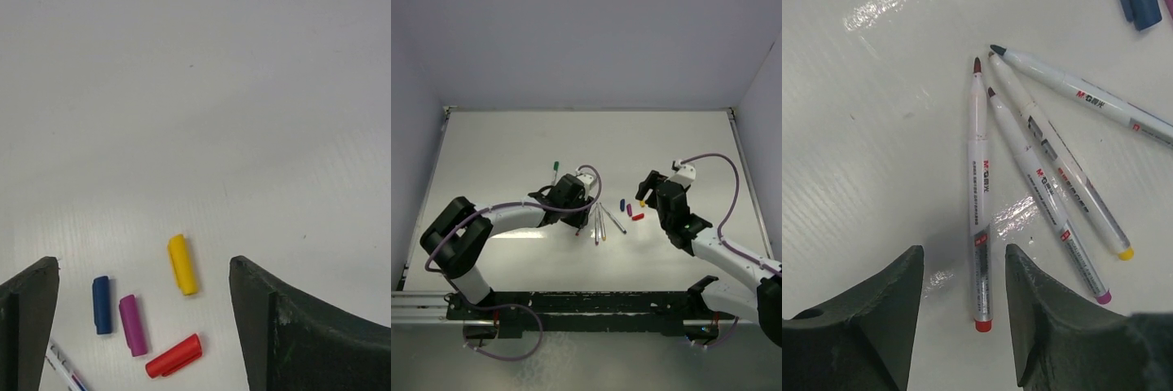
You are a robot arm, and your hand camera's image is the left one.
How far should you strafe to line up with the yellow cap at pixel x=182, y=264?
2.6 cm right.
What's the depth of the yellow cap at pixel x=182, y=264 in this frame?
About 25.5 cm.
